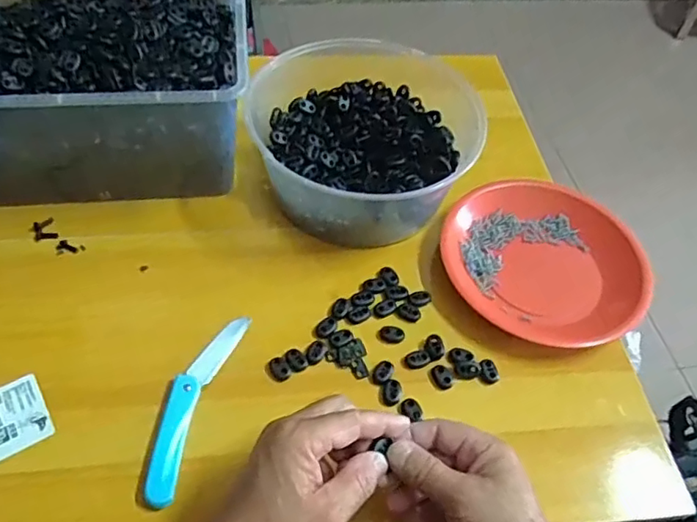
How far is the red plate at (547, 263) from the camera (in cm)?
57.2
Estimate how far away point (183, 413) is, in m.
0.462
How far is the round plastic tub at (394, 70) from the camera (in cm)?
60.8
